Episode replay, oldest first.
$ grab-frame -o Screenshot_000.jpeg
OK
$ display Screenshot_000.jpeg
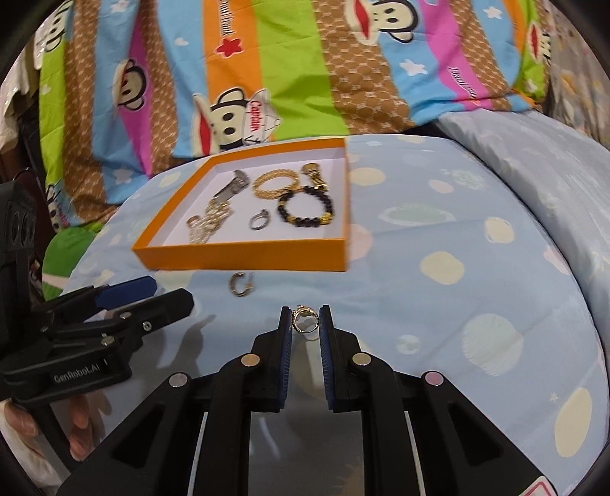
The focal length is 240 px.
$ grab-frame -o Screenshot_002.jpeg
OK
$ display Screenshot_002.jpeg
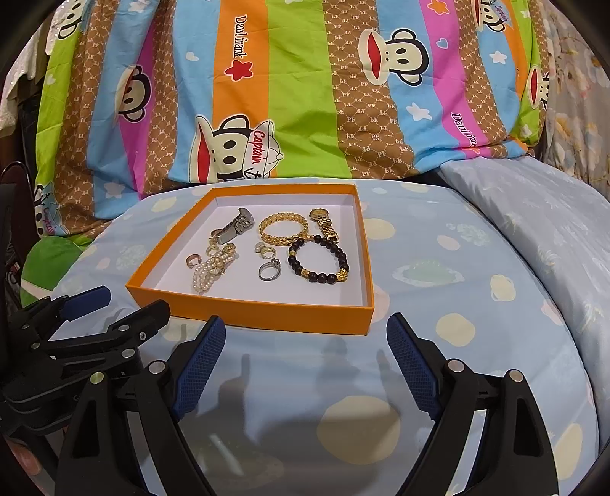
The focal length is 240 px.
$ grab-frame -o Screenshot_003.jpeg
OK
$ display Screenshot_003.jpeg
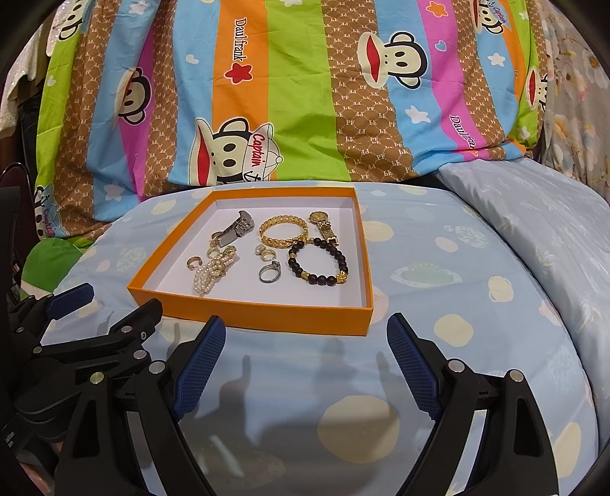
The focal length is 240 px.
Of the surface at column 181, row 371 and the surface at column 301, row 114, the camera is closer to the surface at column 181, row 371.
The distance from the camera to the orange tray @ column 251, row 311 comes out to 15.6 cm.
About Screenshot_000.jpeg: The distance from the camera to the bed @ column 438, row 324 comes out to 12.8 cm.
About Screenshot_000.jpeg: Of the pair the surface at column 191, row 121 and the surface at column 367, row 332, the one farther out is the surface at column 191, row 121.
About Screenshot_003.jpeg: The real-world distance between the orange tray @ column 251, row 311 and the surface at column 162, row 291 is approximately 11.9 cm.
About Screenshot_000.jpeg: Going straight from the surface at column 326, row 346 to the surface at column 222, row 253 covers 12.0 cm.
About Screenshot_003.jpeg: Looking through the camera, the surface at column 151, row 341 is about 16.0 cm away.
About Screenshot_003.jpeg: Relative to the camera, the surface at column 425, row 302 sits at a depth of 18.1 cm.
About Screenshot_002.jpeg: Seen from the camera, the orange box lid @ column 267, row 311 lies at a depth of 15.2 cm.
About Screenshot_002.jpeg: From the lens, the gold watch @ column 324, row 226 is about 26.6 cm away.
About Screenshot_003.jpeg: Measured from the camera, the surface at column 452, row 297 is 18.2 cm away.
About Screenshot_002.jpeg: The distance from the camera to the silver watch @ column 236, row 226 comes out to 26.8 cm.
